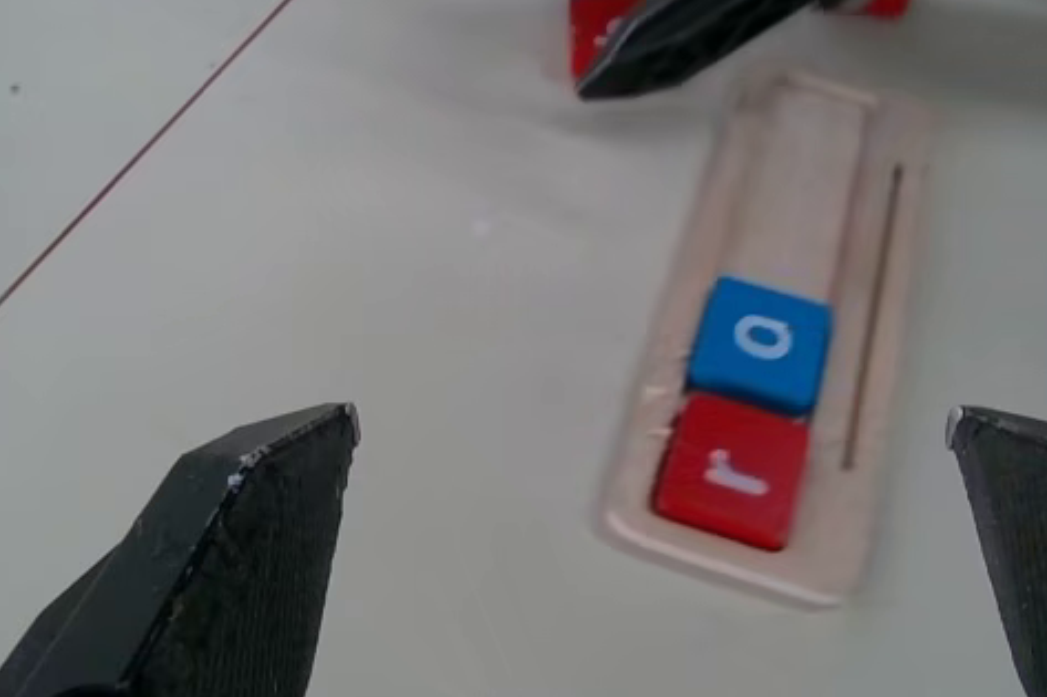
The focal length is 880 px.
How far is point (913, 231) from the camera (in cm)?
23.6
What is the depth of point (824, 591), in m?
0.182
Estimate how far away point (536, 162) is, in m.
0.244
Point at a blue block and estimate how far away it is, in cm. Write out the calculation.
Pixel: (764, 337)
Opposite edges: (701, 329), (824, 365)
Size in pixels = sqrt((824 - 701)**2 + (365 - 329)**2) = 128 px
True size ~ 3.0 cm
Depth = focal length * true size / size in pixels = 880 * 3.0 / 128 = 20.6 cm
